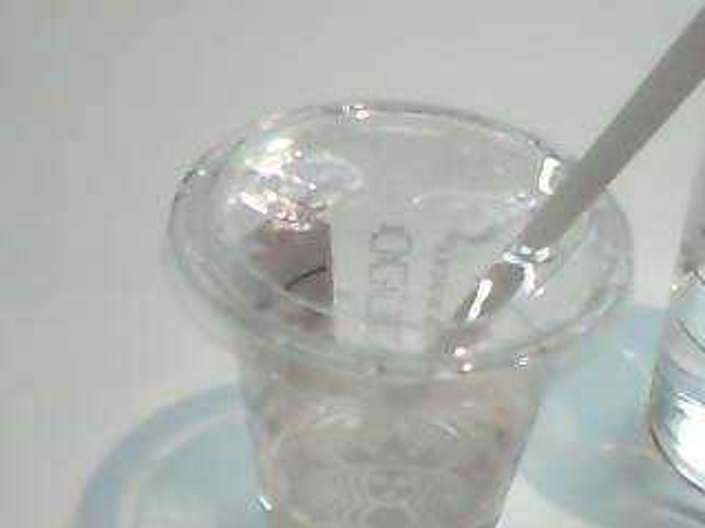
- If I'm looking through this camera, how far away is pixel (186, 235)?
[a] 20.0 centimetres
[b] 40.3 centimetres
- [a] 20.0 centimetres
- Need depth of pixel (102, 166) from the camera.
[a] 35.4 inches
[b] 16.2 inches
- [b] 16.2 inches
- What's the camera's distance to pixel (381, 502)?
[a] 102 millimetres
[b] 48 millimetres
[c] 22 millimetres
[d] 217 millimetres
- [d] 217 millimetres
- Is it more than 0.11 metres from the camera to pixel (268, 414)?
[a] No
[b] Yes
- [b] Yes
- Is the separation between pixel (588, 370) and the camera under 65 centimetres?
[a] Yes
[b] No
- [a] Yes
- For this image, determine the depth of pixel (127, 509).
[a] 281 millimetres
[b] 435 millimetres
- [a] 281 millimetres
